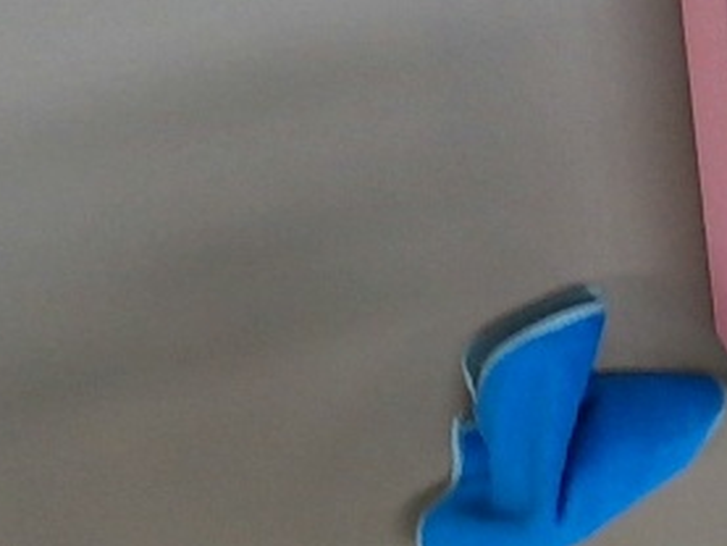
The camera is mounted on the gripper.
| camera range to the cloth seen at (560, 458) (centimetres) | 51 |
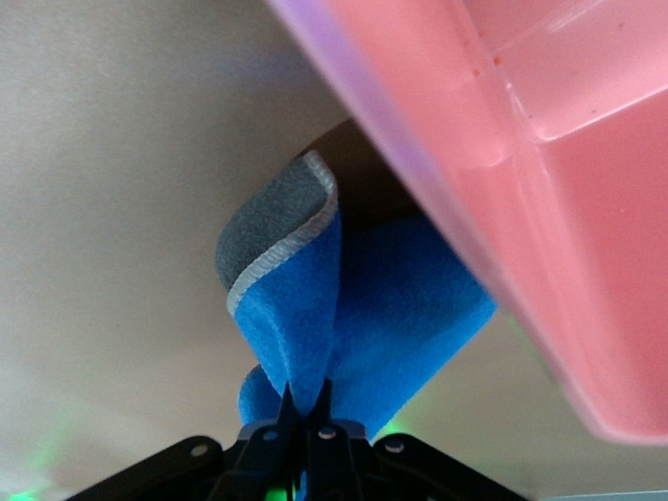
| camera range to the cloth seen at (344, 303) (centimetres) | 15 |
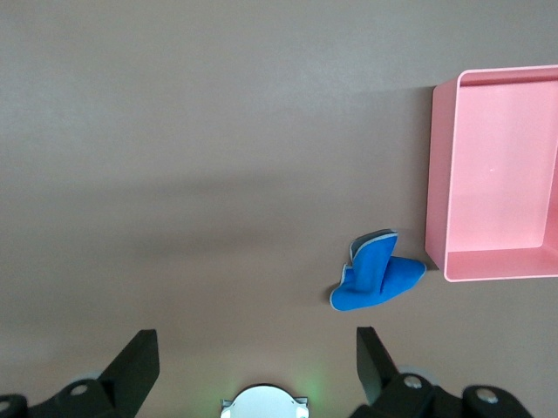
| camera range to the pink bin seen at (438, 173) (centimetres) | 55 |
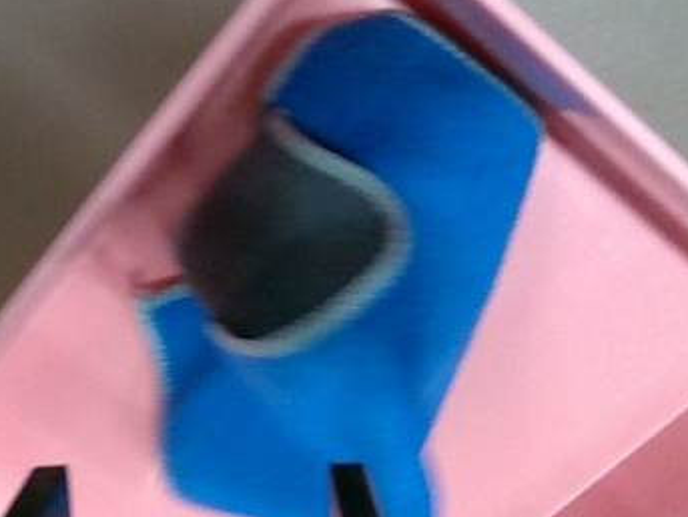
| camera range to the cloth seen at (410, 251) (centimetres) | 23 |
